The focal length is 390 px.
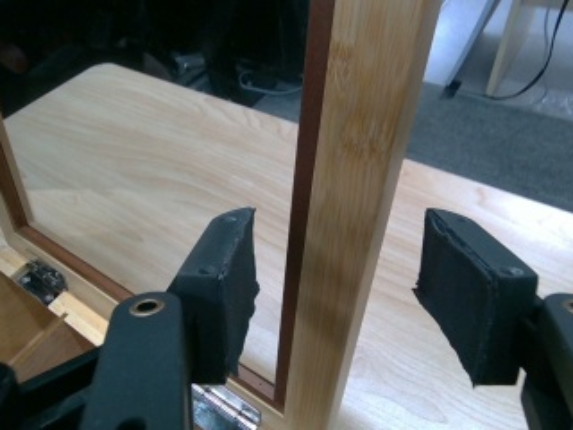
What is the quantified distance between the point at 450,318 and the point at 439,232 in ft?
0.06

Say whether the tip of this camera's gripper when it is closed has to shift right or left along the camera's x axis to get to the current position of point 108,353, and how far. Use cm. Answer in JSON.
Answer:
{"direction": "left", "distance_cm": 4.1}

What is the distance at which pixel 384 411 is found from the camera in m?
0.23

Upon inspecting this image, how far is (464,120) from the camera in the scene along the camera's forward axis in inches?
53.80

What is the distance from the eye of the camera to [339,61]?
3.26 inches

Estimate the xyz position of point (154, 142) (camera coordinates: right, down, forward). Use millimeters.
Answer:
(-140, -78, 424)

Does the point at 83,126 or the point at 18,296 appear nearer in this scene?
the point at 18,296

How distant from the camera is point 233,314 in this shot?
0.08 m

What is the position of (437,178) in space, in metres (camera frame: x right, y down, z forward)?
(0.133, -0.032, 0.336)

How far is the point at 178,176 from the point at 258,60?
4.023 feet

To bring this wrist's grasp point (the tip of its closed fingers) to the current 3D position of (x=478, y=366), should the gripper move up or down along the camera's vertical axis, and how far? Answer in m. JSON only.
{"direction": "down", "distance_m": 0.022}

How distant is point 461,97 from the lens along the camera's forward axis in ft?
4.78

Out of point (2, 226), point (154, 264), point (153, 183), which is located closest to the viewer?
point (2, 226)

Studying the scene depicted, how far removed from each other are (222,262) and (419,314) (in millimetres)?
219

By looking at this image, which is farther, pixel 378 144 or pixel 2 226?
pixel 2 226

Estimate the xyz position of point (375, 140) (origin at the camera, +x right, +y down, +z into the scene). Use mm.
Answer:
(20, -16, 85)

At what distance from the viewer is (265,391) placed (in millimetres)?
157

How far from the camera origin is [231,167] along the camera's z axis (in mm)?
381

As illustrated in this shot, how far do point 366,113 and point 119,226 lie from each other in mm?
315

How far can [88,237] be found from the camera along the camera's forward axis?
348mm

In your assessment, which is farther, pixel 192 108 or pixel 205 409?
pixel 192 108

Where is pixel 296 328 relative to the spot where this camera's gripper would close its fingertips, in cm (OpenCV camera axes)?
(-1.2, 3.0, 1.4)

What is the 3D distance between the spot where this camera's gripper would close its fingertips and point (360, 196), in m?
0.02

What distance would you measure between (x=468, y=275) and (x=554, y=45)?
201.5cm

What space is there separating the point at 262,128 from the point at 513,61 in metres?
1.58

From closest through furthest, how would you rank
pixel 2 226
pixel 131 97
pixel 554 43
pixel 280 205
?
pixel 2 226 → pixel 280 205 → pixel 131 97 → pixel 554 43

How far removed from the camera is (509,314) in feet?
0.22
